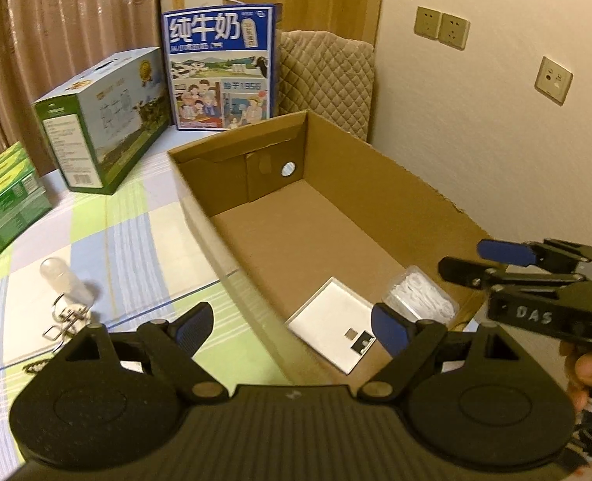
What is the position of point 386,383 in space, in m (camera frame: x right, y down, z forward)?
(0.022, 0.035, 0.063)

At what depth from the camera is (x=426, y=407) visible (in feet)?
0.167

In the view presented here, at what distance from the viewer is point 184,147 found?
12.60 inches

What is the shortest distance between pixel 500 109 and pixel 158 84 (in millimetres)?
822

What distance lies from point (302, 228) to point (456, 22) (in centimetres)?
69.5

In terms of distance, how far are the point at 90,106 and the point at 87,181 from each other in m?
0.148

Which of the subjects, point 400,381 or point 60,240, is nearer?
point 400,381

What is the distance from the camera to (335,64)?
68.1 centimetres

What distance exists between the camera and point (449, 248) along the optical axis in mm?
298

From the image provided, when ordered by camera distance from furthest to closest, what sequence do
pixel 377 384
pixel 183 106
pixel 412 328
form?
pixel 183 106
pixel 412 328
pixel 377 384

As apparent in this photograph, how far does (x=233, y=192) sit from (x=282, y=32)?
464 mm

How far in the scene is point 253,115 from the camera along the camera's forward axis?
22.22 inches

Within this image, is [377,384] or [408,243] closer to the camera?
[377,384]

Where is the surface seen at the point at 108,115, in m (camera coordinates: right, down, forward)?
(-0.320, -0.213, 0.387)

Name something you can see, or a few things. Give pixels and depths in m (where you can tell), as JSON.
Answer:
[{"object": "flat white square box", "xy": [332, 323], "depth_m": 0.319}, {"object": "blue milk case", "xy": [223, 66], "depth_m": 0.484}, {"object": "small clear bottle", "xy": [65, 282]}, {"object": "open cardboard box", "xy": [207, 226], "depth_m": 0.243}, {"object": "wire ring clip", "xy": [65, 325]}, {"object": "green milk carton case", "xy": [102, 132], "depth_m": 0.385}]

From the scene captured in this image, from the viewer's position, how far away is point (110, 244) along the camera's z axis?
1.231 ft

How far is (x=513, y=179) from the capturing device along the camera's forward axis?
0.596 metres

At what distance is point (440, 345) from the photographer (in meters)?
0.081
